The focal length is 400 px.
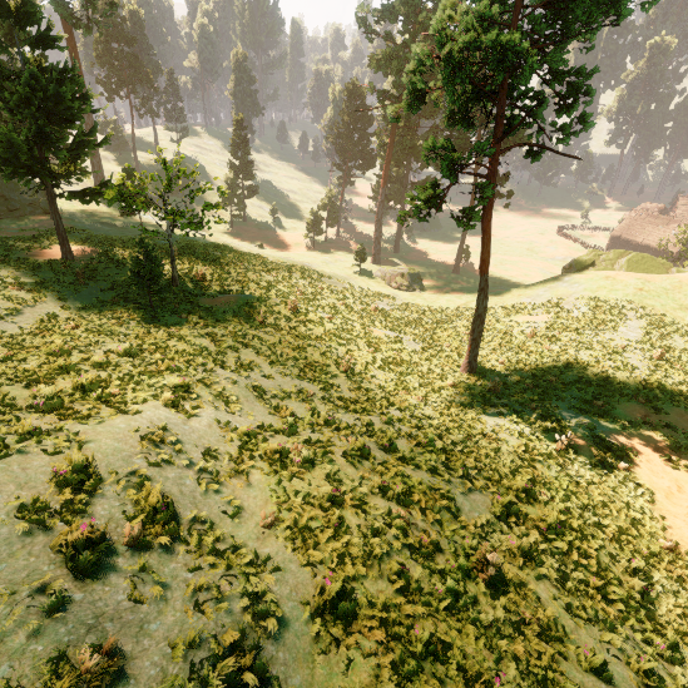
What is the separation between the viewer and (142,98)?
6158 centimetres

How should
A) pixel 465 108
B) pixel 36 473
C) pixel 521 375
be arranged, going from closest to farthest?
pixel 36 473 → pixel 465 108 → pixel 521 375

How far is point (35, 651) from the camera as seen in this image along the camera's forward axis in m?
4.23

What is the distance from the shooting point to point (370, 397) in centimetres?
1719

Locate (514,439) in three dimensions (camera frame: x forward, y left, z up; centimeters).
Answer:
(1492, -609, -338)

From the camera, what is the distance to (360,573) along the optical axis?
7490 millimetres

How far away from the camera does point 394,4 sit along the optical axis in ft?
136

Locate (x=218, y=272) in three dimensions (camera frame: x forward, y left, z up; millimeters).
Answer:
(26951, 8654, 4953)

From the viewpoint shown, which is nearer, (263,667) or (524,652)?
(263,667)

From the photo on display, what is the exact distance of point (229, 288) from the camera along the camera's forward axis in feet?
82.9

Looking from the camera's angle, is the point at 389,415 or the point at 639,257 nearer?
the point at 389,415

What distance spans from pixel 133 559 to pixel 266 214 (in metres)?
75.2

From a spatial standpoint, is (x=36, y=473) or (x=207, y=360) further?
(x=207, y=360)

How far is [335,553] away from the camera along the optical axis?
25.2ft

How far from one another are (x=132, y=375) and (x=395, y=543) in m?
8.40

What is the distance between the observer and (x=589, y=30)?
14.2 m

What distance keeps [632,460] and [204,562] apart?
50.5 feet

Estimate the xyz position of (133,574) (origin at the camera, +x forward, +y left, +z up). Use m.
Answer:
(5.75, 3.01, -3.27)

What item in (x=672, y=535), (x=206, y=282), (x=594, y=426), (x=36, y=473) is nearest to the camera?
(x=36, y=473)

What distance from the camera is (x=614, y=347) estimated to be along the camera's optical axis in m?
25.2

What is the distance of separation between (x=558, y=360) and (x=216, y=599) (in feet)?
74.1

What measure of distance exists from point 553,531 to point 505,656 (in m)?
4.38

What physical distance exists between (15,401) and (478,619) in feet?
33.4
